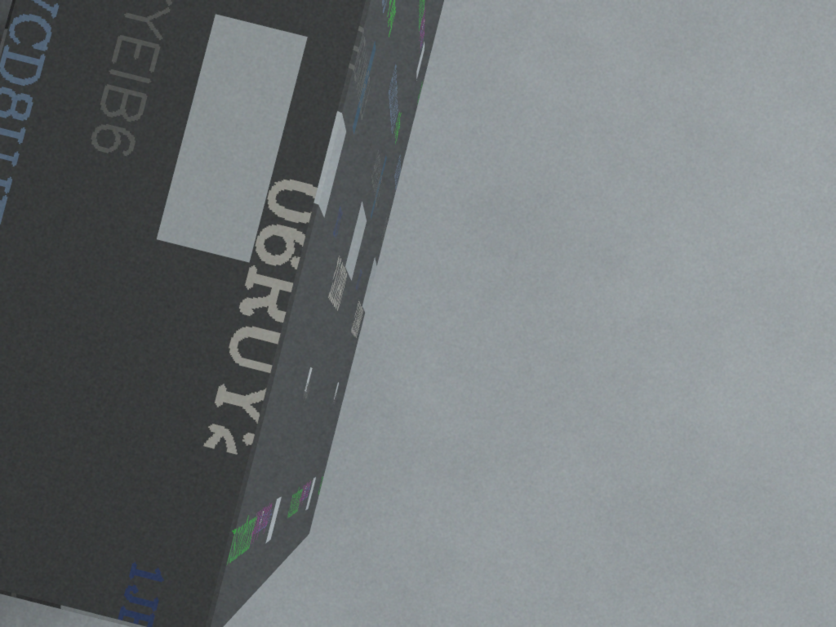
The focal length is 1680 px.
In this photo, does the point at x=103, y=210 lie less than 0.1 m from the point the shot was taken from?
Nope
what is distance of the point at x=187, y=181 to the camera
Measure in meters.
0.295
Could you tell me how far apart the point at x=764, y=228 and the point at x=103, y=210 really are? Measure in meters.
0.344
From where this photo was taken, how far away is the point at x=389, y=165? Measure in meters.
0.504
